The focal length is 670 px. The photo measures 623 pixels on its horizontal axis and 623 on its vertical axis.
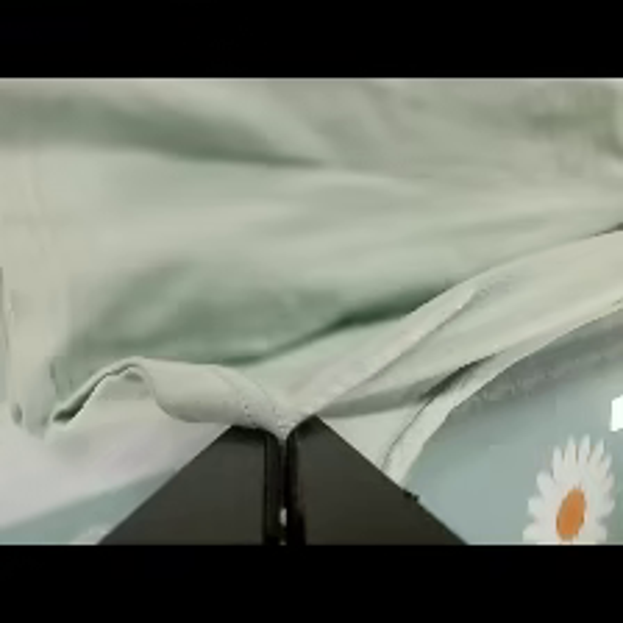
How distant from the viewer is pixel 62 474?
0.27 meters

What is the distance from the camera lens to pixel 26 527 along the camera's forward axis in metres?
0.27

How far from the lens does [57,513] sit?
273 mm

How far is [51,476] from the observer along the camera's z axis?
270 millimetres
